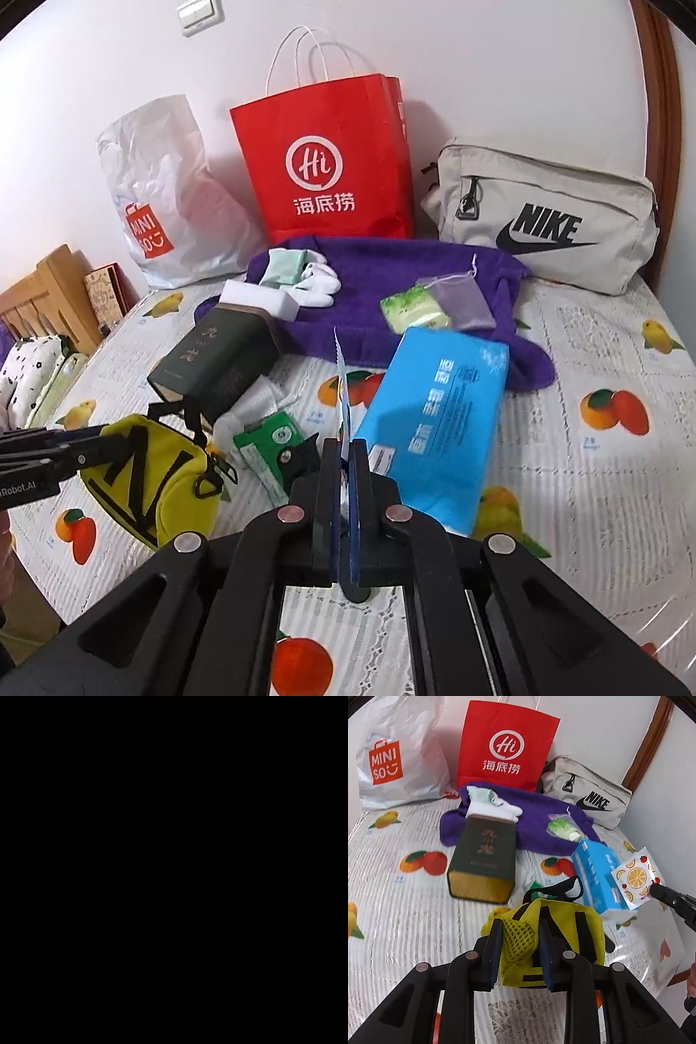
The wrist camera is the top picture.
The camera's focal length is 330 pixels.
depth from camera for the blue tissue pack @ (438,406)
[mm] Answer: In this image, the depth of the blue tissue pack @ (438,406) is roughly 205 millimeters.
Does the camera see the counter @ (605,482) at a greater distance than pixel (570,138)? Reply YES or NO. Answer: NO
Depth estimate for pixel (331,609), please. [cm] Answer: Seen from the camera, pixel (331,609) lies at a depth of 16 centimeters.
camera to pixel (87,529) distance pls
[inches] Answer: The distance between the lens and pixel (87,529) is 8 inches.
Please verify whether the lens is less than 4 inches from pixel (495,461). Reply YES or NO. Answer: NO
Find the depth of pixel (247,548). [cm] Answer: The distance from the camera to pixel (247,548) is 6 centimeters.
